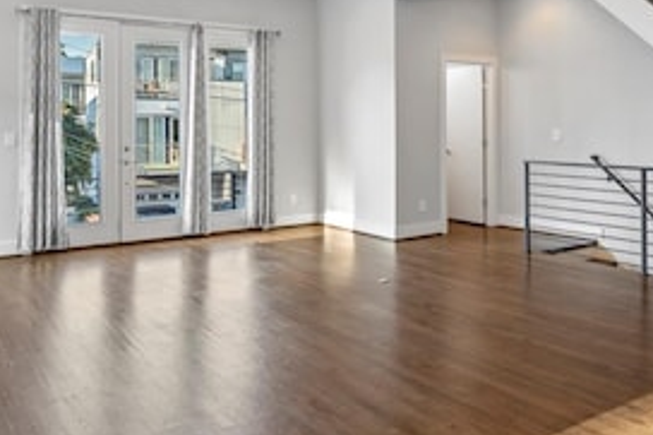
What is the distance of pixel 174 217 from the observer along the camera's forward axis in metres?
8.46

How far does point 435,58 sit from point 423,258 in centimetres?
248

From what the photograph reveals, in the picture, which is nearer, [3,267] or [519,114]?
[3,267]

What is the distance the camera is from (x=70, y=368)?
169 inches

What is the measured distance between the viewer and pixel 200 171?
8363 mm

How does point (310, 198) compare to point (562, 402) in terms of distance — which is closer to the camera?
point (562, 402)

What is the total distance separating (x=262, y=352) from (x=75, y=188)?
4.27 m

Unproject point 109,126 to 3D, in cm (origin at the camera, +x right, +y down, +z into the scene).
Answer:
(-217, -98, 793)

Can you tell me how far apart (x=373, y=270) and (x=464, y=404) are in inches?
119

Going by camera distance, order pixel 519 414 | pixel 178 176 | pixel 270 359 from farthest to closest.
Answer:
pixel 178 176 > pixel 270 359 > pixel 519 414

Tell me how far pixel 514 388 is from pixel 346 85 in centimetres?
552

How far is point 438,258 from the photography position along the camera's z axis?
6869 millimetres

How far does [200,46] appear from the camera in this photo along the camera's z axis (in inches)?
325

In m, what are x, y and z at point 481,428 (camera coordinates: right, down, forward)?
(0.67, 0.89, 3.19)

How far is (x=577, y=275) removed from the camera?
19.4 feet

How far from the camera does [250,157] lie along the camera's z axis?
28.6 feet

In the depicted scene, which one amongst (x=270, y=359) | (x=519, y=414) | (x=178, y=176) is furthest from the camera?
(x=178, y=176)

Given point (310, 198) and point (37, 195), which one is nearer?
point (37, 195)

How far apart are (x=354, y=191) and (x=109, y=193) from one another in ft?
8.48

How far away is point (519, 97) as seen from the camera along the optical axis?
8615 mm

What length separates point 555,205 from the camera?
8368mm

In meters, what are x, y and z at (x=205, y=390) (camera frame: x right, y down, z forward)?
(-0.55, 0.81, 3.86)

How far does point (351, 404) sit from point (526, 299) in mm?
2190
